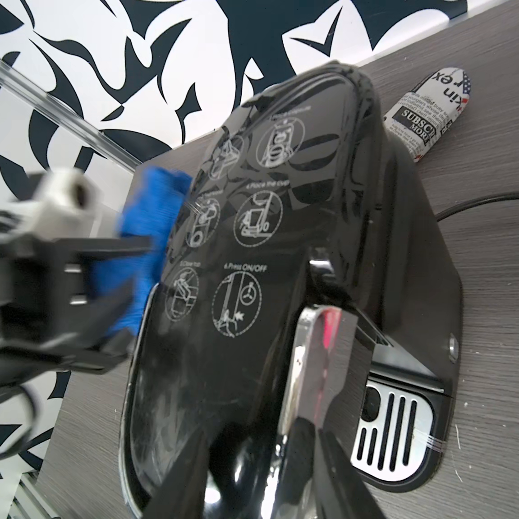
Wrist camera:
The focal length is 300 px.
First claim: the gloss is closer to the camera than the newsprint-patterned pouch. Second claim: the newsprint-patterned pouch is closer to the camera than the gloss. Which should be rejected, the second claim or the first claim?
the second claim

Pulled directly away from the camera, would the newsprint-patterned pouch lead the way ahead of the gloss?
yes

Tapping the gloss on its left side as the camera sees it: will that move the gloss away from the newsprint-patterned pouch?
no

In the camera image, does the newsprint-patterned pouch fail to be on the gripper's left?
yes

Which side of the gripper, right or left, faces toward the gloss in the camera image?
left

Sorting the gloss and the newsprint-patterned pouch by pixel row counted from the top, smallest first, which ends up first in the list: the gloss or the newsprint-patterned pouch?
the newsprint-patterned pouch

